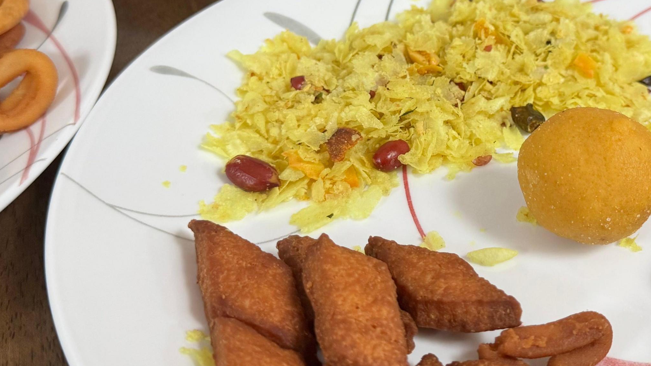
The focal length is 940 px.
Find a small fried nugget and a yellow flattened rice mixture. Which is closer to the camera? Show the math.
Small fried nugget: pixel (444, 290), depth ≈ 23.7 cm
Yellow flattened rice mixture: pixel (421, 95), depth ≈ 29.9 cm
Depths: 23.7 < 29.9
Closer to the camera: small fried nugget
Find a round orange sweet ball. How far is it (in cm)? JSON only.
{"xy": [592, 175], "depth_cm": 25.5}
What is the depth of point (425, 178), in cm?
29.1
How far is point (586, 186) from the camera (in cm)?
25.4
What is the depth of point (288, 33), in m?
0.326
